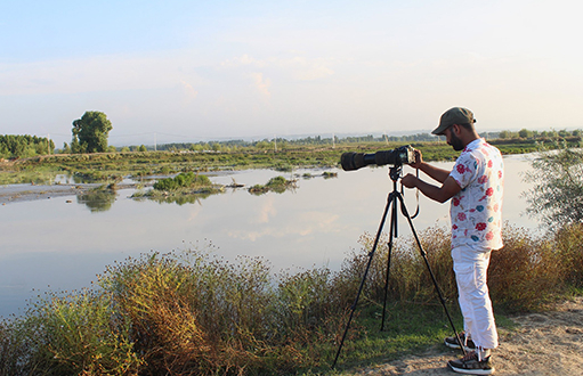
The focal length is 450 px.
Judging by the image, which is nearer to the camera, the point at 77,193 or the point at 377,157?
the point at 377,157

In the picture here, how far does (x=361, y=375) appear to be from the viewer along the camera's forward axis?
3.50m

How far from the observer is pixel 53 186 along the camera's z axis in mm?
21328

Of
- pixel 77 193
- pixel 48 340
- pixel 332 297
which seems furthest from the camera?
pixel 77 193

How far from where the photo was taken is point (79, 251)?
347 inches

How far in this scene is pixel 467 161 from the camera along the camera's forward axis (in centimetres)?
329

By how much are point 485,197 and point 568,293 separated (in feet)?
10.00

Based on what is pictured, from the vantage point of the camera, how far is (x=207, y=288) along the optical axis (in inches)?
168

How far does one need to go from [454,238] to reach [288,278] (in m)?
2.10

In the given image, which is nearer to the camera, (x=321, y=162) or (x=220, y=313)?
(x=220, y=313)

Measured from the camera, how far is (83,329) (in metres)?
3.20

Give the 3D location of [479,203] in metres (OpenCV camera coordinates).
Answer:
(1.39, 0.11, 3.37)

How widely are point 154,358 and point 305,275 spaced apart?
2112 millimetres

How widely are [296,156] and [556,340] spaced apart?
42212 millimetres

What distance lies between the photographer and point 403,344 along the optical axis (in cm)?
410

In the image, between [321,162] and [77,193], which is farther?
[321,162]

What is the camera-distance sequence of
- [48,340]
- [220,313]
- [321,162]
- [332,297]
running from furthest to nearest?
[321,162], [332,297], [220,313], [48,340]

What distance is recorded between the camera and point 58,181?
23830 mm

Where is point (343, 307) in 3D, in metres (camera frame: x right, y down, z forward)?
(0.57, 1.31, 4.94)

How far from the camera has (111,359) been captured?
10.5 feet

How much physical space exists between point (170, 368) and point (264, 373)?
2.49ft

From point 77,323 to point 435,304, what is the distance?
12.0 feet

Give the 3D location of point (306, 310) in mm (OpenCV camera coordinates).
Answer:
(152, 1285, 4686)
